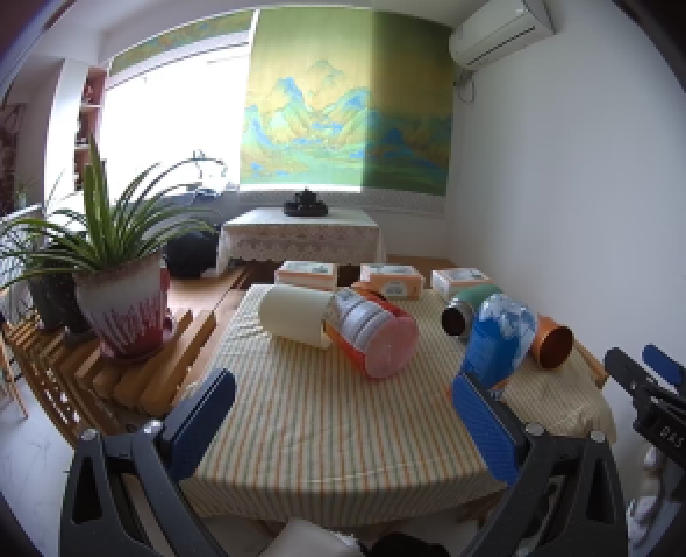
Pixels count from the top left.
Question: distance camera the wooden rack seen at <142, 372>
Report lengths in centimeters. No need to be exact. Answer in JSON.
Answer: {"result_cm": 28}

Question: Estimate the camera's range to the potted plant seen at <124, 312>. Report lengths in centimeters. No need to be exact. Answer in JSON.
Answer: {"result_cm": 25}

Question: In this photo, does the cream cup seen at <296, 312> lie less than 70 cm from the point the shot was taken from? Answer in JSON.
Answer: {"result": true}

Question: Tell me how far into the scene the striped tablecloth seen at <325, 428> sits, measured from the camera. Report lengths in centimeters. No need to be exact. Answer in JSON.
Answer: {"result_cm": 23}

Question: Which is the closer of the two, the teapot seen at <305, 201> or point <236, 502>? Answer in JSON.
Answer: {"result": "point <236, 502>"}

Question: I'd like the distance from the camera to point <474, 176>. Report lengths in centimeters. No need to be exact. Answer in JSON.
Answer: {"result_cm": 147}

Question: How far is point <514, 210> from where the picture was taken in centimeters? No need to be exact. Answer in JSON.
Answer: {"result_cm": 113}

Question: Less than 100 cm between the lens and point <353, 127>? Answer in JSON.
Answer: {"result": false}

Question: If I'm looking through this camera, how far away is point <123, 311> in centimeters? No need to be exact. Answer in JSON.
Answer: {"result_cm": 25}

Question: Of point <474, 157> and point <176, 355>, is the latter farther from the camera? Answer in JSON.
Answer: {"result": false}

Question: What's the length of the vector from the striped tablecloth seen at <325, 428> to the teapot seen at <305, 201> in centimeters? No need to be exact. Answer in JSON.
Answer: {"result_cm": 125}

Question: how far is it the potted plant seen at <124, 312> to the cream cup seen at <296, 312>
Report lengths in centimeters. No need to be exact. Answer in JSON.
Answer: {"result_cm": 23}

